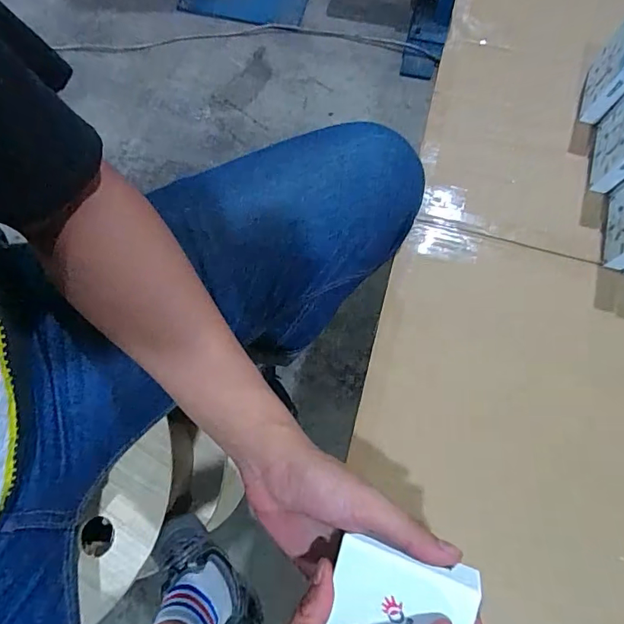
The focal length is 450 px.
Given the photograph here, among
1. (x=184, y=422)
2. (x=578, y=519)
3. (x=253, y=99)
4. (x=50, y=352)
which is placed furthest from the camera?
(x=253, y=99)

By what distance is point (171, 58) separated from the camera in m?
1.458

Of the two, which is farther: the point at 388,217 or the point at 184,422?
the point at 184,422

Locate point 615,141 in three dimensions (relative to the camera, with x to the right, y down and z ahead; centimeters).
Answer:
(32.0, -18.3, 47.8)

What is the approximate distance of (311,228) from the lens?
41.1 centimetres

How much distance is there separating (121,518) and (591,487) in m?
0.468

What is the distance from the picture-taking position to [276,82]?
1.452 m

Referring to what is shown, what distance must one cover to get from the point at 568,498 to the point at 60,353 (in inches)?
18.66

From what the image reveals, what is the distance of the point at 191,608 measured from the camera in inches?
25.41

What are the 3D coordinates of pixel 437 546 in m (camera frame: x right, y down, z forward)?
(0.077, 0.145, 0.299)

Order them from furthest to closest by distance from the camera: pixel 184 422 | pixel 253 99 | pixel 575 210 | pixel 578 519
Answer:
pixel 253 99 → pixel 184 422 → pixel 575 210 → pixel 578 519

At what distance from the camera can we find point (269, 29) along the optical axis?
4.824ft

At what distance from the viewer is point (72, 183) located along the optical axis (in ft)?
1.081

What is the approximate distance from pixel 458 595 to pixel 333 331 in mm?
941

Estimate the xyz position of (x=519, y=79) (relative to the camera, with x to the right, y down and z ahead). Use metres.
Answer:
(0.248, -0.282, 0.534)

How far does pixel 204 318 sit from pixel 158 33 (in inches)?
62.04

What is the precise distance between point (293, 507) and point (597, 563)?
0.303 meters

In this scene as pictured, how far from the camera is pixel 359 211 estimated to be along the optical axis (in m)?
0.423

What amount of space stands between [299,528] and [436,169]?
0.400 meters

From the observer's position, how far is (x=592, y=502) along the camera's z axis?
440 millimetres

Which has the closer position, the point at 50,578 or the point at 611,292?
the point at 50,578

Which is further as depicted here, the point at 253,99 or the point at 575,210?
the point at 253,99

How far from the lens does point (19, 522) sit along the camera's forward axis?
1.182 feet
